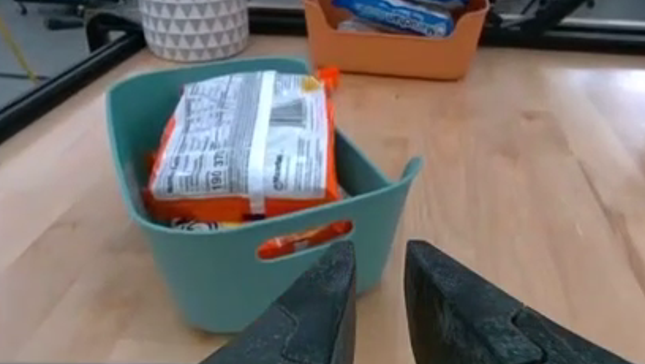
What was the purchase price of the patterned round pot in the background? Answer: The price of the pot cannot be determined from the photo.
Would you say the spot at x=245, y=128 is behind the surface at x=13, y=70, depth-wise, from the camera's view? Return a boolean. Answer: false
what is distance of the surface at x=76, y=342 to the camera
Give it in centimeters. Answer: 26.6 cm
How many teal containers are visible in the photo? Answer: One teal container.
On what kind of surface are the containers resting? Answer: The containers are resting on a light-coloured wooden surface.
